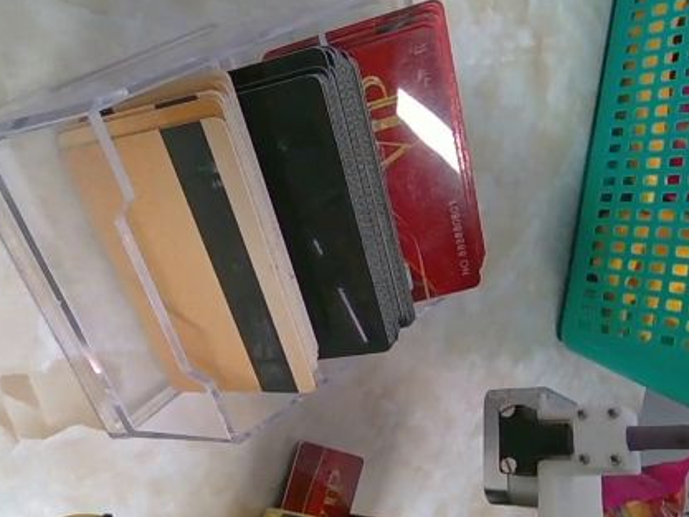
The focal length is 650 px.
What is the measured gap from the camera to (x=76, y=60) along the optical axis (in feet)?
0.608

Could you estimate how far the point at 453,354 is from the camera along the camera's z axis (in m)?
0.363

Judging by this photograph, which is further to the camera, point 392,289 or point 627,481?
point 627,481

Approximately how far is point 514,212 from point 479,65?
0.297ft

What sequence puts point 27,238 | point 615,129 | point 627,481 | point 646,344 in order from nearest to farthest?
point 27,238, point 646,344, point 615,129, point 627,481

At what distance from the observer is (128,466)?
210 mm

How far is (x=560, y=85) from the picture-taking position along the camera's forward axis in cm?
42.2

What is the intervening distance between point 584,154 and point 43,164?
0.376 meters

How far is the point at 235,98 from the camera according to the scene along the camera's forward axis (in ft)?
0.528

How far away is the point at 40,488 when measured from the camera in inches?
7.34

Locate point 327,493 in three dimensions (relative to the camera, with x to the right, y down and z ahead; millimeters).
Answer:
(-7, 104, 281)

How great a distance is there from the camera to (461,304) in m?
0.363

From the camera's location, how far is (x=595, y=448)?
0.209 m

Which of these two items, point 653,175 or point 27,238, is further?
point 653,175

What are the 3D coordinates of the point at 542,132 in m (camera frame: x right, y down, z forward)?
(0.118, -0.075, 0.410)

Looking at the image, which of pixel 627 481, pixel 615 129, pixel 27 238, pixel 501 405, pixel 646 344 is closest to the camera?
pixel 27 238

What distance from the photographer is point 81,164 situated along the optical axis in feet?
0.585

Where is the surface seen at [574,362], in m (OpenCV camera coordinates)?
(0.169, 0.078, 0.492)

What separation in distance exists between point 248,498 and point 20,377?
0.113 metres

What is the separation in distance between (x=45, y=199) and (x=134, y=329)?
0.167 ft

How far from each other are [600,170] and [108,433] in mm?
368

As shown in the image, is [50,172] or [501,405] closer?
[50,172]

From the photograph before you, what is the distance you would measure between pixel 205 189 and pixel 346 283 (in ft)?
0.162
